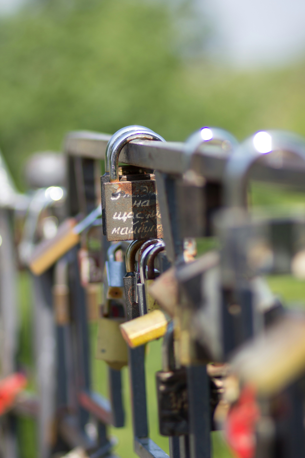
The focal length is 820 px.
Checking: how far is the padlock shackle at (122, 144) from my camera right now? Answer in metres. 0.558 metres
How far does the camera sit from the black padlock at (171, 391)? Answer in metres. 0.503 metres
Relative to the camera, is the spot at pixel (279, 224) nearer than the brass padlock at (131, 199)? yes
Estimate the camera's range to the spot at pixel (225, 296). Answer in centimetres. 41.9 centimetres
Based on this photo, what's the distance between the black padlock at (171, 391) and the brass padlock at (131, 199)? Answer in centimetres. 13.4 centimetres
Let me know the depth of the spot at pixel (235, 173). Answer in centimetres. 40.5 centimetres
